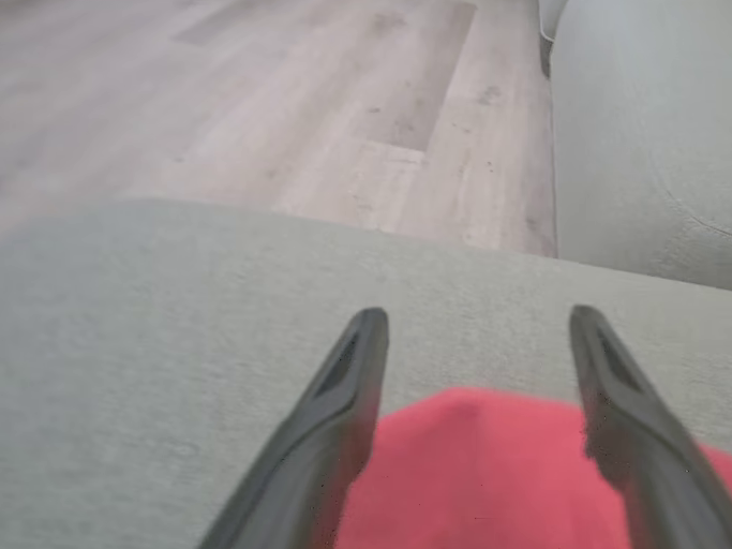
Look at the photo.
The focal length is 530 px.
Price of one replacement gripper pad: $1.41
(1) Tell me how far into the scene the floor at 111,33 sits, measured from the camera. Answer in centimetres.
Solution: 146.5
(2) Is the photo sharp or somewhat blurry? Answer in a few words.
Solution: Somewhat blurry
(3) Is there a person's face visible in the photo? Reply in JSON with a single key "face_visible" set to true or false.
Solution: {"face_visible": false}
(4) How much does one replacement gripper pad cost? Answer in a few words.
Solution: $1.41
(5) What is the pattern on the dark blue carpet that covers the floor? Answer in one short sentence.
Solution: The floor isn't covered in dark blue carpet; it is pale and looks like wood planks.
